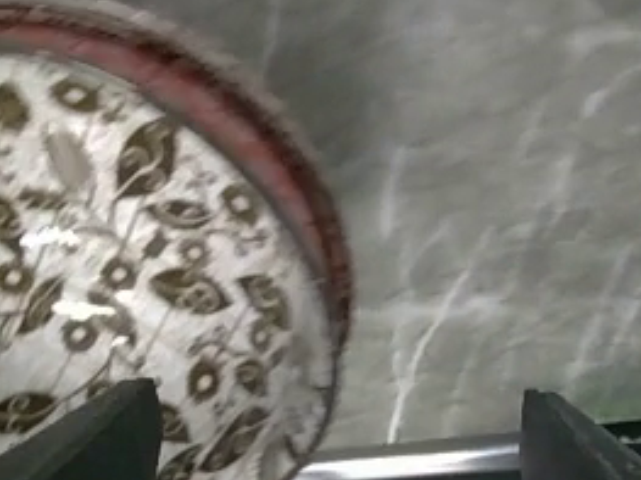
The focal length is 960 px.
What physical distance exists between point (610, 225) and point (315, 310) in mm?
106

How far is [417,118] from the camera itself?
237 mm

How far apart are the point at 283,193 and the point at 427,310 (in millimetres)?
114

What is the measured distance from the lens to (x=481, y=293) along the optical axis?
26.3 centimetres

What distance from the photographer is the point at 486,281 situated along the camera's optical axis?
0.261 m

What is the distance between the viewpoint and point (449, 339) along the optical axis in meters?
0.274

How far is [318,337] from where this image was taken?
0.181 m

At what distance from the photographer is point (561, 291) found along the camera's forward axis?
26.0cm

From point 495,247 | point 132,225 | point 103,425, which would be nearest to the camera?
point 103,425

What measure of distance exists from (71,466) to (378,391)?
0.187 m

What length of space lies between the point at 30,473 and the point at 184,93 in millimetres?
76

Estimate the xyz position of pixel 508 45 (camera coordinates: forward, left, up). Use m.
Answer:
(0.223, -0.044, 0.045)

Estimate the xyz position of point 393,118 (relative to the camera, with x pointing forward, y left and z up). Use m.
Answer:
(0.238, -0.018, 0.030)

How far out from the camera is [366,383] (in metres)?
0.287

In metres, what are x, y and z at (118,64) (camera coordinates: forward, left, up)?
(0.161, 0.033, 0.029)

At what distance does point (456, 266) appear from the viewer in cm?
26.0

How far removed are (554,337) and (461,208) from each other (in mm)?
51

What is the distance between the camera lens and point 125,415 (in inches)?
5.20

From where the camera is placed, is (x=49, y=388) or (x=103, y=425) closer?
(x=103, y=425)

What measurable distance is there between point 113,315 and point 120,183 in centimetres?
3.5

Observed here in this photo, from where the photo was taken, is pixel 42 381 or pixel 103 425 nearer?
pixel 103 425

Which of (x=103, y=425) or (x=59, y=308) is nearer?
(x=103, y=425)

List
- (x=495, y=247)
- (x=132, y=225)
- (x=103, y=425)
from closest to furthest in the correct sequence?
1. (x=103, y=425)
2. (x=132, y=225)
3. (x=495, y=247)
